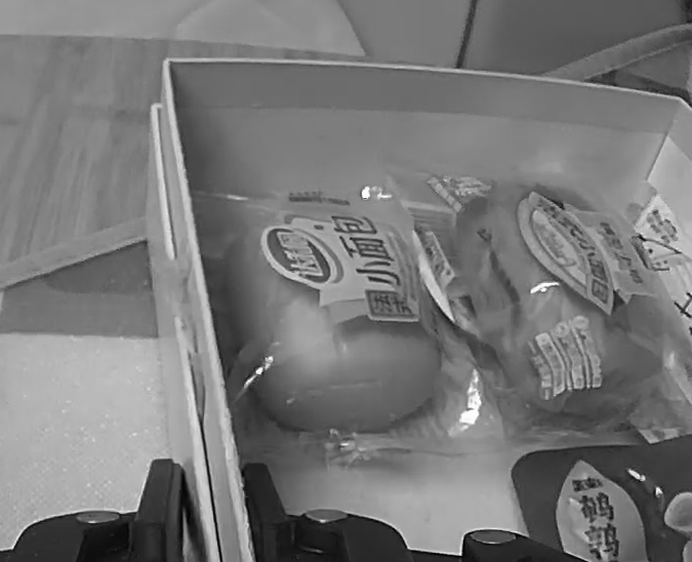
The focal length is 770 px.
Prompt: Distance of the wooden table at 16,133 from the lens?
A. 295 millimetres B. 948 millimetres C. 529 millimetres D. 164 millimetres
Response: A

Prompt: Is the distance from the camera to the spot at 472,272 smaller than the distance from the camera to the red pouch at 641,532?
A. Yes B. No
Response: B

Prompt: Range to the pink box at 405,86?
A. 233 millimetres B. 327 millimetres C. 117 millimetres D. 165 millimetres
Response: A

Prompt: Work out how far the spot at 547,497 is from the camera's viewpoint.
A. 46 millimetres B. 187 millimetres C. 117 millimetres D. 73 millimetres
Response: B

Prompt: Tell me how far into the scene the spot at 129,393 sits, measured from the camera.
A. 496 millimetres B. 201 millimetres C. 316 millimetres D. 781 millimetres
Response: B

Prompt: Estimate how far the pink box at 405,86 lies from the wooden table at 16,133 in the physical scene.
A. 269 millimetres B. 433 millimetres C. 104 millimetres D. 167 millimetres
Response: D

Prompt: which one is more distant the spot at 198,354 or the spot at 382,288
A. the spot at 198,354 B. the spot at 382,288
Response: B

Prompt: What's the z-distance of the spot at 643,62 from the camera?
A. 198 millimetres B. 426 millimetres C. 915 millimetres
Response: B

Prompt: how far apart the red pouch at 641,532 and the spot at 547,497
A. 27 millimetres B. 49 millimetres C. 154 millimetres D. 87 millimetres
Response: A

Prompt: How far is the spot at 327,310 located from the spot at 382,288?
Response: 16 millimetres

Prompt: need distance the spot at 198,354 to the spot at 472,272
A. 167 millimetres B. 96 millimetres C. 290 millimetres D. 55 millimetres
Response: B

